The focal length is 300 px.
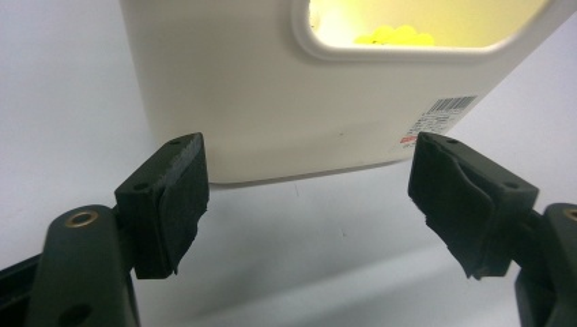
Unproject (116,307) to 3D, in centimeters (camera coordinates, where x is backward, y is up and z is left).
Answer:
(-4.8, -2.3, 2.8)

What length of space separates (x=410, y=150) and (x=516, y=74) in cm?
23.6

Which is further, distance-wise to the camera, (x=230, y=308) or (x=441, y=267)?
(x=441, y=267)

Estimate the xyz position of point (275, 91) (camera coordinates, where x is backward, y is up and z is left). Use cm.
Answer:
(-9.4, 2.3, 0.4)

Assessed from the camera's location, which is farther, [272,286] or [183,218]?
[272,286]

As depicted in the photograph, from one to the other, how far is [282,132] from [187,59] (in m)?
0.046

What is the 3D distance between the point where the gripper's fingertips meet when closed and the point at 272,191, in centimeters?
4.6

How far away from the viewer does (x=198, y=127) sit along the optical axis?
0.098 meters

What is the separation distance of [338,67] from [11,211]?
139mm

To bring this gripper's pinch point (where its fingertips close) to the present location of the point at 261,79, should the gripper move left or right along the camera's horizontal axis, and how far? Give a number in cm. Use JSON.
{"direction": "left", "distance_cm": 1.8}

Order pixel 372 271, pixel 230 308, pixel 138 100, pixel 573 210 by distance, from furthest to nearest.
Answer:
pixel 138 100
pixel 372 271
pixel 230 308
pixel 573 210

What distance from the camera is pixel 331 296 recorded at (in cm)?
12.8

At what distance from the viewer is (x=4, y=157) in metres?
0.131

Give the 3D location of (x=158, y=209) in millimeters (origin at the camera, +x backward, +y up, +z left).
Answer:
(-70, -11, 31)

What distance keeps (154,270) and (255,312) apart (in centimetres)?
5.8

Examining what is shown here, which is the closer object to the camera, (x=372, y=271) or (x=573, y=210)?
(x=573, y=210)

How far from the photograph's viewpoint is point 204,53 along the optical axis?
0.078 m

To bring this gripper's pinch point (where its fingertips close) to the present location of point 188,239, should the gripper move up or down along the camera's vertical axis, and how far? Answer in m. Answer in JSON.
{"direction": "down", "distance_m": 0.020}

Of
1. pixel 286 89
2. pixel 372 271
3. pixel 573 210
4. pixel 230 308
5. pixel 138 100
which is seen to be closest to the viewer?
pixel 573 210

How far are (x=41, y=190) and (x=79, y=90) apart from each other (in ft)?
0.209

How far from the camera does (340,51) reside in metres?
0.084

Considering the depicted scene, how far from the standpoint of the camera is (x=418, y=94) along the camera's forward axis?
0.385ft

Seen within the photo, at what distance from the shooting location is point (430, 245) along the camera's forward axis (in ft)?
0.510

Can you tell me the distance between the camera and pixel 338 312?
125 mm

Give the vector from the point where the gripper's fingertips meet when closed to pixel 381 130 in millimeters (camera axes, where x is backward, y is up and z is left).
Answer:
(-23, 17, -33)

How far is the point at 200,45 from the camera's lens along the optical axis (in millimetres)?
76

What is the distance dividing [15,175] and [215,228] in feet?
0.292
